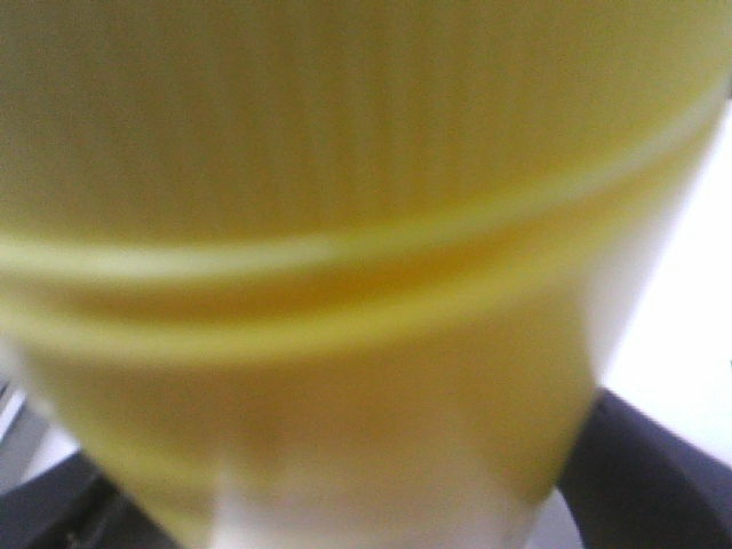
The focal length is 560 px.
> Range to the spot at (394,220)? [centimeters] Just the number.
15.2
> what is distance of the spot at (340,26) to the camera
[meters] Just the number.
0.132
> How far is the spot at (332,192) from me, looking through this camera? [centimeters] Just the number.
15.0
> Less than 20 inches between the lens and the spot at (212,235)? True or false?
true
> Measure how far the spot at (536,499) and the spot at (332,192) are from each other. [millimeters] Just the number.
95
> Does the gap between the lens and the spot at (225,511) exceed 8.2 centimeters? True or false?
true
